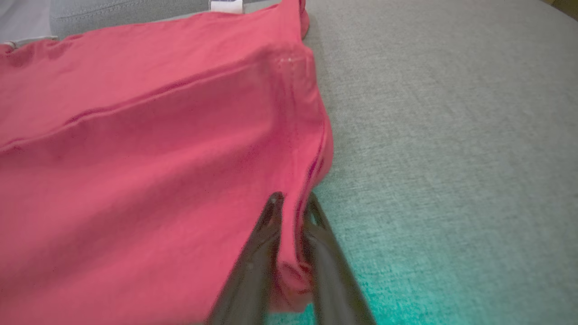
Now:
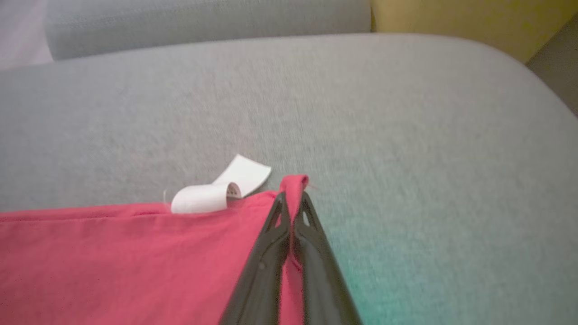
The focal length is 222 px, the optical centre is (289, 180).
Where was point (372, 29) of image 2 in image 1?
out of view
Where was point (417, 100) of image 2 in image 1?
[446, 30]
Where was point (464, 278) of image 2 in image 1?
[535, 190]
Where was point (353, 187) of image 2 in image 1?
[394, 109]
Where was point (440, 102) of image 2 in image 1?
[470, 30]
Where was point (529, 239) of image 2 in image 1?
out of view
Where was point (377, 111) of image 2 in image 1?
[405, 41]
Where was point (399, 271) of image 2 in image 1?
[462, 186]
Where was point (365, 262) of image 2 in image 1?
[421, 179]
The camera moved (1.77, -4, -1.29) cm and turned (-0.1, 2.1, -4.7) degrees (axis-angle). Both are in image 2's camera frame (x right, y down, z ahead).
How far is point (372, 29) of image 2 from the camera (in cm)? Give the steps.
Same point in image 1: out of view, so can't triangulate
Depth ≈ 41.5 cm
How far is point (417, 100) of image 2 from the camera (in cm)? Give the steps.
Same point in image 1: (446, 30)
Lens distortion: too large to triangulate
Depth ≈ 18.3 cm
